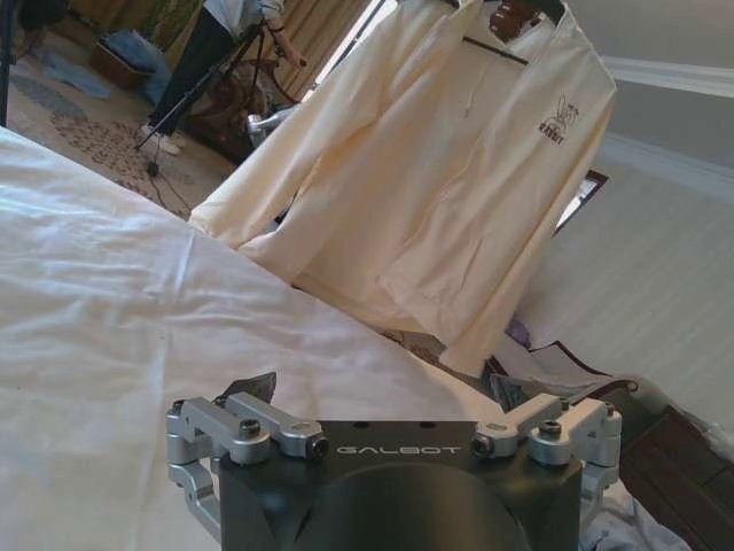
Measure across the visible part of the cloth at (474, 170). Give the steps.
Real size ≈ 51.6 cm
Edges: (319, 88), (560, 216)
Size in the image = √((560 - 319)² + (216 - 88)²) = 273 px
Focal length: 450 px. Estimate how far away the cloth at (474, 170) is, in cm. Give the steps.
Distance from the camera = focal length × real size / size in the image = 450 × 51.6 / 273 = 85.1 cm
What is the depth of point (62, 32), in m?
3.52
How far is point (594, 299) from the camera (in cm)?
386.4
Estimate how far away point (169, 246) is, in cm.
69.3
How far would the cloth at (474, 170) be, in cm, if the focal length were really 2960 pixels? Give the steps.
Distance from the camera = focal length × real size / size in the image = 2960 × 51.6 / 273 = 559.5 cm
